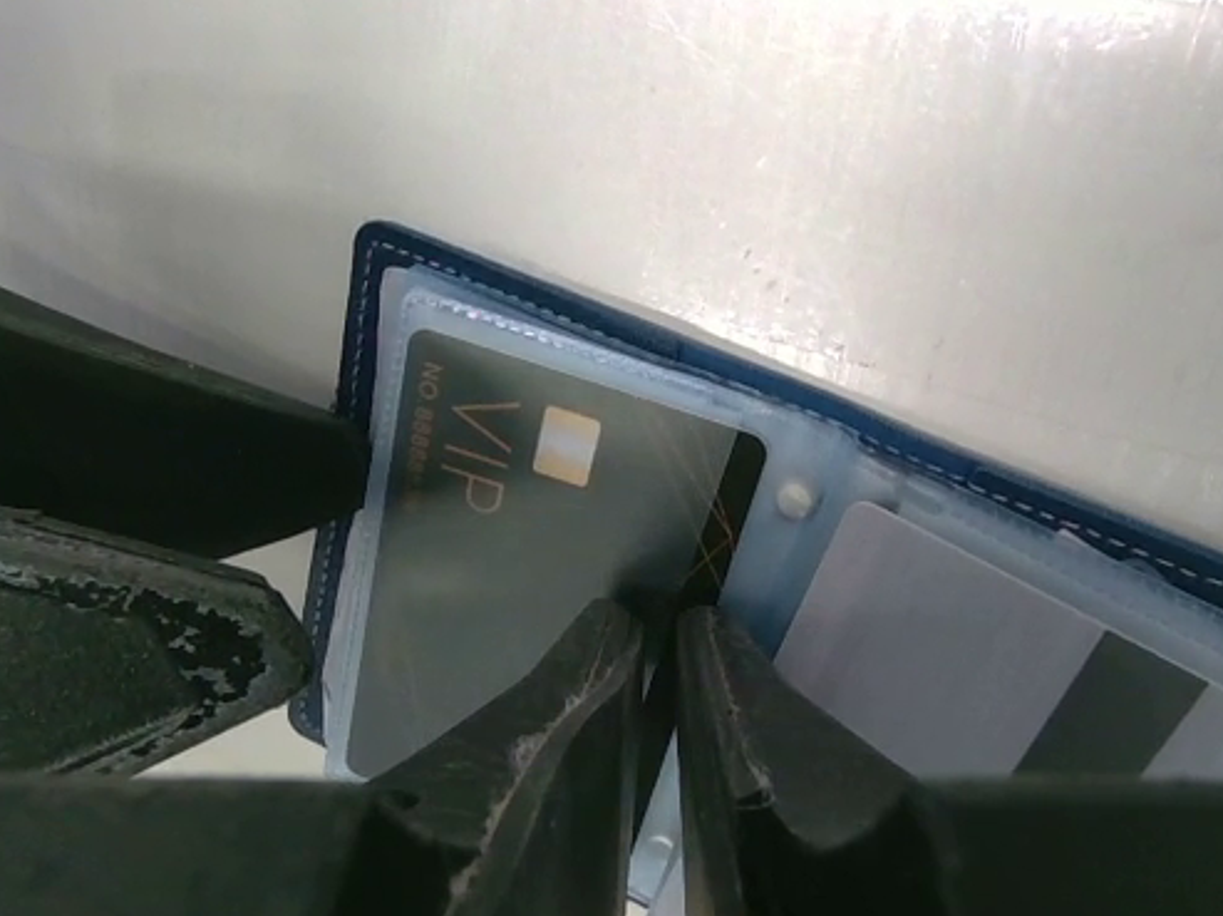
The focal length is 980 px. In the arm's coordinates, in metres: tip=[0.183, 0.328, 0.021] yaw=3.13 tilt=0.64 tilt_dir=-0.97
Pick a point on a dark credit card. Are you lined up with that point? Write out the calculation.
Dark credit card: pixel (507, 559)
Spot straight below the gripper: (657, 623)
Gap right in the picture ~ -0.026 m
Gap up in the picture ~ 0.007 m
Picture right, in the arm's axes = (cos(yaw), sin(yaw)) = (cos(3.13), sin(3.13)) = (-1.000, 0.012)
Picture up, in the arm's axes = (-sin(yaw), cos(yaw)) = (-0.012, -1.000)
Move = gap right * picture right + gap up * picture up = -0.026 * (-1.000, 0.012) + 0.007 * (-0.012, -1.000) = (0.026, -0.007) m
Goal = tip + move = (0.183, 0.328) + (0.026, -0.007) = (0.209, 0.321) m
Distance to move = sqrt(0.026**2 + (-0.007)**2) = 0.027 m
Lined up (within 0.02 m)? 0.027 >= 0.02, so no
